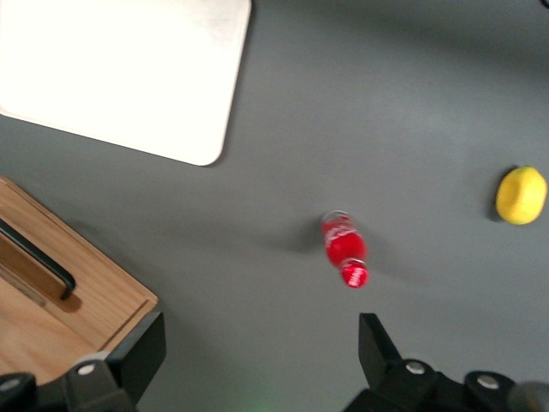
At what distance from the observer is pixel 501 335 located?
568 millimetres

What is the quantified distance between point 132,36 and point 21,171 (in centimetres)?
29.8

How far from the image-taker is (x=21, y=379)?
0.304 feet

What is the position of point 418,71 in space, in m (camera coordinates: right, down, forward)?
(0.202, -0.195, 0.476)

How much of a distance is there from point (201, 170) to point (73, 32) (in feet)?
0.909

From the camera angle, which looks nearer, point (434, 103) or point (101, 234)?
point (434, 103)

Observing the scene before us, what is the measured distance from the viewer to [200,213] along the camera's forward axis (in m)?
0.549

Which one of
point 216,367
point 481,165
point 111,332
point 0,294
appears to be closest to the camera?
point 0,294

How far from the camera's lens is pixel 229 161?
20.65 inches

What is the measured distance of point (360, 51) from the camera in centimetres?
47.4

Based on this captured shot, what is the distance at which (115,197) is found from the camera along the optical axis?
55.3 cm

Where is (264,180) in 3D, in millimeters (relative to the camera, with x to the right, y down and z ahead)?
(-22, -41, 529)

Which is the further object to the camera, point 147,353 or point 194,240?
point 194,240

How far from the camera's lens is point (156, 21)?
18.89 inches

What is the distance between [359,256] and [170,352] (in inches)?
17.15

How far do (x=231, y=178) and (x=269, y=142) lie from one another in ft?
0.278

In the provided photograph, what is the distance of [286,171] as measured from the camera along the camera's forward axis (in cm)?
52.3

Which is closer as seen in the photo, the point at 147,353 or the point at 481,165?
the point at 147,353

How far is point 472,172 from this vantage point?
50.5 cm

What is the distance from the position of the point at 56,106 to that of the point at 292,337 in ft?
1.812

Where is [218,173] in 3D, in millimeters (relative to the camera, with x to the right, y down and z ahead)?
(-96, -52, 530)

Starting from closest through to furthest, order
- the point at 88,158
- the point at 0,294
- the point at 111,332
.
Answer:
1. the point at 0,294
2. the point at 111,332
3. the point at 88,158

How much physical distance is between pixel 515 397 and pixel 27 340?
47.0cm
